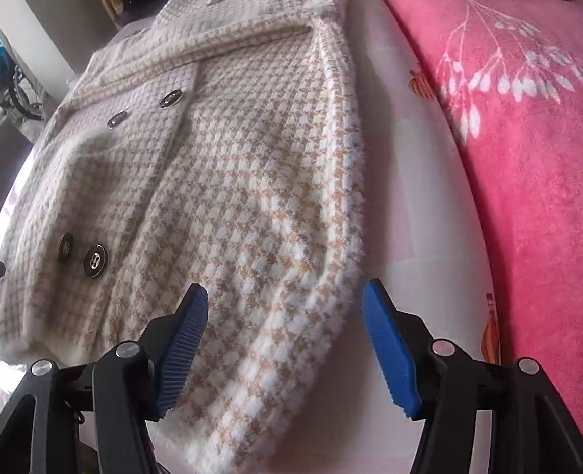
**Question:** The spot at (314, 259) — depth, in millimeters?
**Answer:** The depth is 166 millimeters.

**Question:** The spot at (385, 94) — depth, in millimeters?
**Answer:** The depth is 213 millimeters.

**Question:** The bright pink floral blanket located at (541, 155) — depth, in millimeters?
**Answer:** The depth is 141 millimeters.

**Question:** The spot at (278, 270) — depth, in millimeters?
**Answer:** The depth is 171 millimeters.

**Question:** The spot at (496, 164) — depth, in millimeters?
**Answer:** The depth is 168 millimeters.

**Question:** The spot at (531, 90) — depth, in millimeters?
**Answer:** The depth is 154 millimeters.

